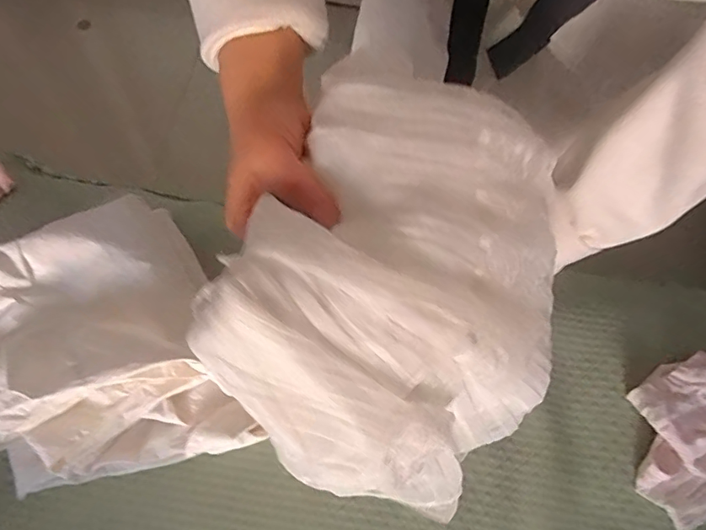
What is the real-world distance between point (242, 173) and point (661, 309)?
81.8 centimetres

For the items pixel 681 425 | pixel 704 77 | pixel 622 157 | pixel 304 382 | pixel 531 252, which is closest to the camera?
pixel 304 382

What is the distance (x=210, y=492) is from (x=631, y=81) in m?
0.569

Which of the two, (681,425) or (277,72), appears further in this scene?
(681,425)

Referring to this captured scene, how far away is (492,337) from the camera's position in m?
0.264

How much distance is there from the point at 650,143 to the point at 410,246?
21.1cm

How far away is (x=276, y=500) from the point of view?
0.516 metres

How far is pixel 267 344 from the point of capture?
0.708ft

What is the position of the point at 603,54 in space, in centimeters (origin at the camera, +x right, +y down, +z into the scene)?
(22.1, -18.5, 49.9)

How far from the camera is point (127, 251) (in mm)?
522

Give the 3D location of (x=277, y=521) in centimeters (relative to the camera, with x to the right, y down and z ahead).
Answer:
(-8.3, 27.9, 50.8)

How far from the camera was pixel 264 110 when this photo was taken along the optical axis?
289 millimetres

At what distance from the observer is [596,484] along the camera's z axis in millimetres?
567

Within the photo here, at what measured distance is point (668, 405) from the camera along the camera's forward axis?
0.573 metres

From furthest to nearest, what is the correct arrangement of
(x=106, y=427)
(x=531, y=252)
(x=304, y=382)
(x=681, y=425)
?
(x=681, y=425) > (x=106, y=427) > (x=531, y=252) > (x=304, y=382)

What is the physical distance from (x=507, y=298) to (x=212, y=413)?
35.8 centimetres

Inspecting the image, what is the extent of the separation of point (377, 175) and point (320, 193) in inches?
1.24

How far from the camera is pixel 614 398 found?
607mm

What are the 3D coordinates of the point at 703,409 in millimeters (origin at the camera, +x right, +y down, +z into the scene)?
(387, 164, 582)

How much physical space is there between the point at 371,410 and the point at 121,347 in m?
0.327

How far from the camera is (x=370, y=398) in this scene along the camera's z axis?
0.775 ft

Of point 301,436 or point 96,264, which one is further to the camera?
point 96,264
